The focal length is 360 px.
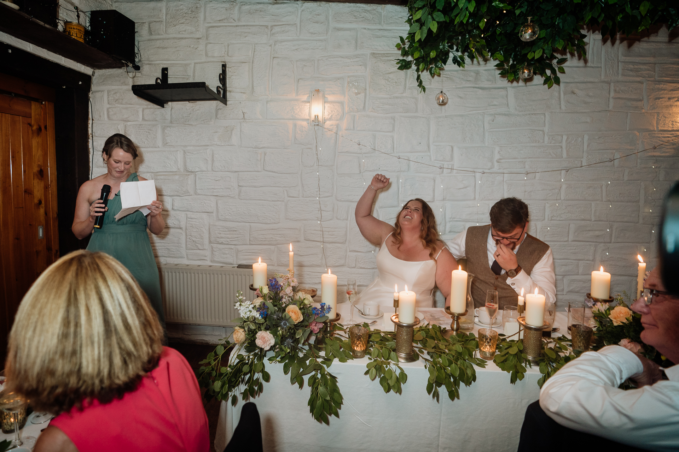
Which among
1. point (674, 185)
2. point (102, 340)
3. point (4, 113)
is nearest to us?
point (674, 185)

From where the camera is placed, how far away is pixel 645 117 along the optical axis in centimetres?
268

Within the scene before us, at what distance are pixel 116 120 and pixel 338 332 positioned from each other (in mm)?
2630

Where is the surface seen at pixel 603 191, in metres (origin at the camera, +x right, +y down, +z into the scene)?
(2.02, -0.26, 2.74)

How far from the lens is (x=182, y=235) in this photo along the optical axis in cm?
300

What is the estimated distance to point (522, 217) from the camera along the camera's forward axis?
2.19 m

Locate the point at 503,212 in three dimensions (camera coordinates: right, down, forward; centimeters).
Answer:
(100, -8, 219)

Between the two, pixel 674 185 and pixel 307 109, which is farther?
pixel 307 109

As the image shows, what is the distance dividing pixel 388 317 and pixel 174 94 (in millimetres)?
2226

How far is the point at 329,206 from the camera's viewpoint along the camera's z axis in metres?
2.89

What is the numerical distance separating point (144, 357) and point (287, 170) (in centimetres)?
222

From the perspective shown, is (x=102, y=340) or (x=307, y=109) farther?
(x=307, y=109)

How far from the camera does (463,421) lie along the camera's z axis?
4.52 ft

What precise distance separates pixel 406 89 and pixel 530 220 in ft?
4.60

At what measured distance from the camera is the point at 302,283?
2.97 meters

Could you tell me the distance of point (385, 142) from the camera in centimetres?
281

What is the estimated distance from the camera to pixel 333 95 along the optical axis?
2.81 metres

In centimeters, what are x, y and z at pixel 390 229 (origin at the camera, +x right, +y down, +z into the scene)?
(38, 3, 267)

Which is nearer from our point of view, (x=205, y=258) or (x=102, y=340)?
(x=102, y=340)

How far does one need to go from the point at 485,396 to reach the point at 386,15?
263 centimetres

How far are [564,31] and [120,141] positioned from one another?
2.89 m

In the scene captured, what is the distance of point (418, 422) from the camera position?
4.55 ft

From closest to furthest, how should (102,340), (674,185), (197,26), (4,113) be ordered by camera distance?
(674,185), (102,340), (4,113), (197,26)
